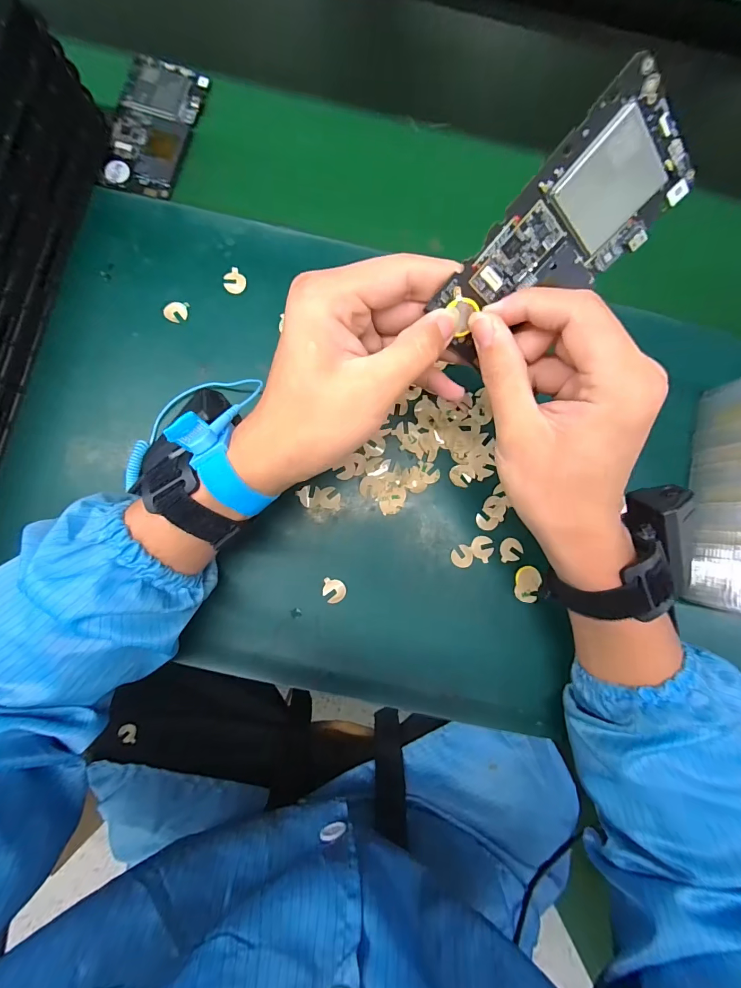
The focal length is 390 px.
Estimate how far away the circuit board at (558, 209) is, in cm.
19.6
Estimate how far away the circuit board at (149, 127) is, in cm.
34.1
